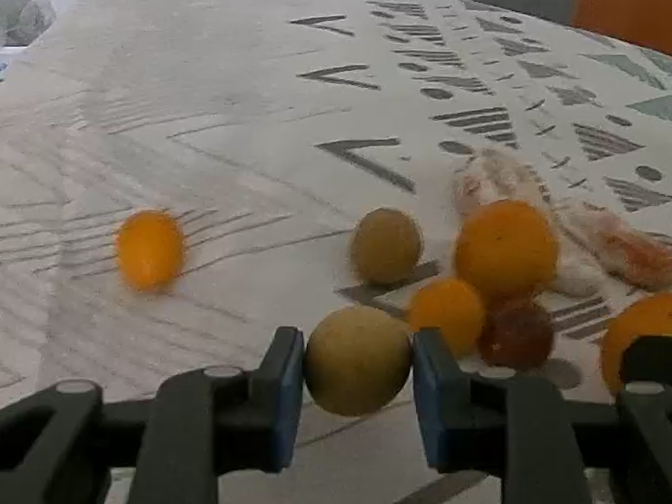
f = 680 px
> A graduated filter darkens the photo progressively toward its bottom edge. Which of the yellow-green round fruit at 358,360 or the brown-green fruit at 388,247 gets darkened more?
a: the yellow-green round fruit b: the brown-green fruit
a
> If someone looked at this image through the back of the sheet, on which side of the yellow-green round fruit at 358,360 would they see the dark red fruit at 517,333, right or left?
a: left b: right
a
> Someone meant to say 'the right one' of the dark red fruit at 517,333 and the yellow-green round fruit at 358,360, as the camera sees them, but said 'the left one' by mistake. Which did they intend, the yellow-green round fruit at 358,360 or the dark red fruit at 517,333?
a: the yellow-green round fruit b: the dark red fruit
b
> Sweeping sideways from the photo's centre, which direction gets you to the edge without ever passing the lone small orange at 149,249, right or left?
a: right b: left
a
